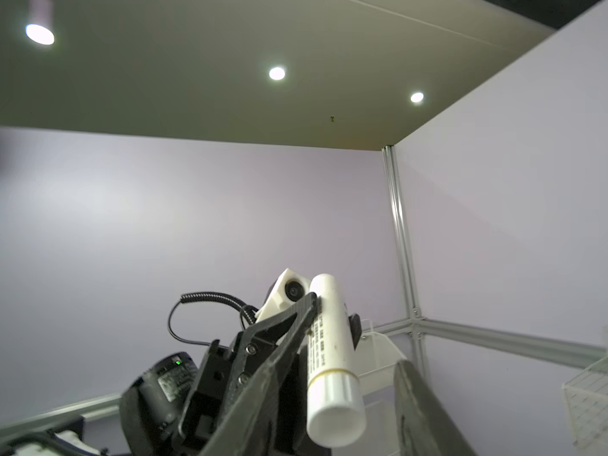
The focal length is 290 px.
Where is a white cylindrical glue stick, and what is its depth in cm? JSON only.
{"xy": [336, 416], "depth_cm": 11.5}
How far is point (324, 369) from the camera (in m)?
0.129
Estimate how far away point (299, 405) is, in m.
0.186
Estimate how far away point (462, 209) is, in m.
0.745
